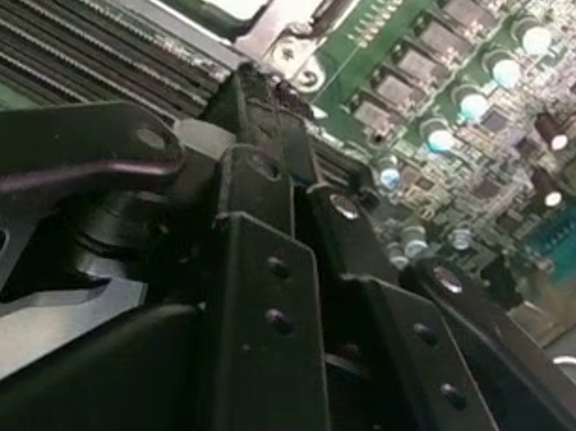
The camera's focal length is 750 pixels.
In this image, the depth of the point at [481, 424] is roughly 8.6 centimeters.
The distance from the point at [361, 223] to the point at [329, 89] is 11.6 centimeters.
Along the camera's viewing axis, the point at [468, 238] is 27.0 centimeters out.
The estimated depth of the point at [62, 156] from the camera is 9.3 centimeters.
The camera is separated from the point at [329, 89] by 23.4 centimeters.
The actual distance between the point at [62, 156] and the point at [468, 238] is close to 20.0 centimeters.
